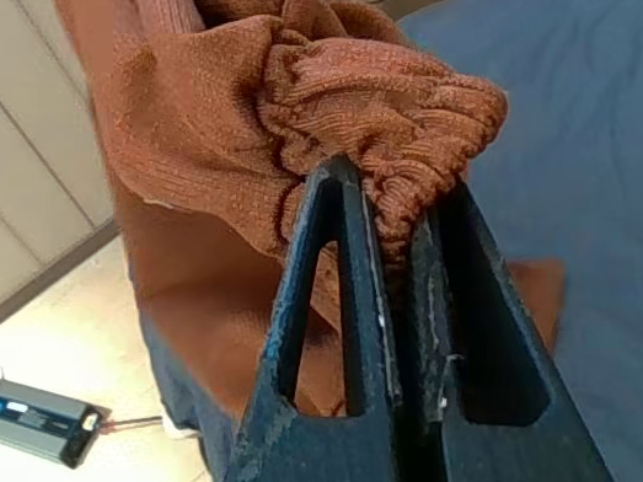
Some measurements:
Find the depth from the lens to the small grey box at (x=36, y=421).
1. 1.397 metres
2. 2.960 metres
1
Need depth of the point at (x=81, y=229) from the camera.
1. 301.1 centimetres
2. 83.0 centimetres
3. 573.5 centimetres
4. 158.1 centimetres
4
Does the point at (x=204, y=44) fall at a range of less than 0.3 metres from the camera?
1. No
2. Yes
2
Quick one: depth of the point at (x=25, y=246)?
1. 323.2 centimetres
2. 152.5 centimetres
2
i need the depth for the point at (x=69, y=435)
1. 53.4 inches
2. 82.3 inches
1
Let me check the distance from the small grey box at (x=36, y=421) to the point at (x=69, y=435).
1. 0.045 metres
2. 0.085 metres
2
